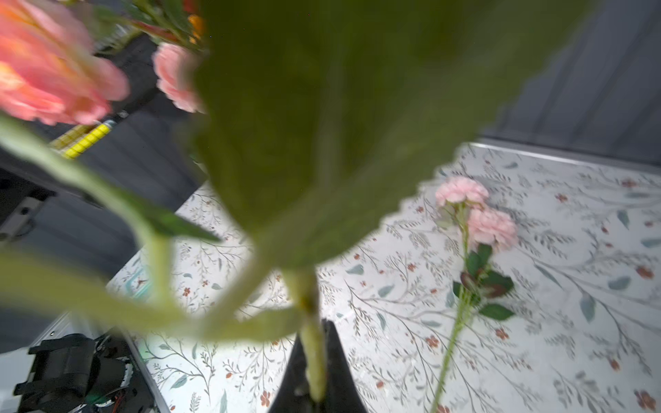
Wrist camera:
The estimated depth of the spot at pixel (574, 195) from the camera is 15 inches.
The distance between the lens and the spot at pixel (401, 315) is 14 inches.
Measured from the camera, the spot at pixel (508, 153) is 19 inches away.
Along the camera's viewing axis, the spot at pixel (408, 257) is 16 inches out.
